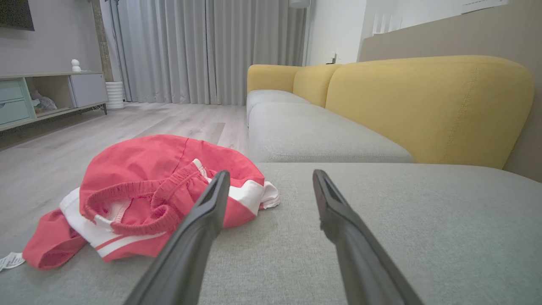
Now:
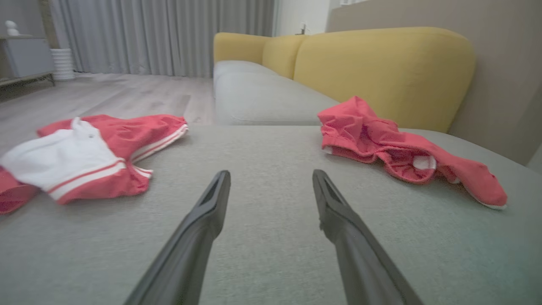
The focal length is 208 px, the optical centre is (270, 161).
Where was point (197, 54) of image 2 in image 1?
[232, 84]
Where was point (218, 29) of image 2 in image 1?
[251, 60]
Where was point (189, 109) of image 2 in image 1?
[223, 136]
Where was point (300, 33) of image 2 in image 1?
[331, 62]
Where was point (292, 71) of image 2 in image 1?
[324, 99]
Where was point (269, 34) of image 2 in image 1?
[299, 63]
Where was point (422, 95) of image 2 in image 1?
[475, 127]
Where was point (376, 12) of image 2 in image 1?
[413, 40]
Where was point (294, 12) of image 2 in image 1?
[325, 42]
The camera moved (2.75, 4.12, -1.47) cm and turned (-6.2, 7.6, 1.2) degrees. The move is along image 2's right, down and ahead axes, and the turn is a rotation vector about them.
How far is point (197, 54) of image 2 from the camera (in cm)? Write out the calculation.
In image 1: (232, 84)
Lens distortion: small
With the camera's turn undone = (232, 84) rotated by (6.2, -7.6, -1.2) degrees = (198, 55)
Parallax in x = 198 - 197 = 1 px, too small to triangulate
Estimated depth ≈ 332.5 cm
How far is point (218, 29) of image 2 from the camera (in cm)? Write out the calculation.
In image 1: (251, 60)
Lens distortion: small
With the camera's turn undone = (251, 60) rotated by (6.2, -7.6, -1.2) degrees = (218, 28)
Parallax in y = 28 - 29 = -1 px, too small to triangulate
Estimated depth ≈ 321.8 cm
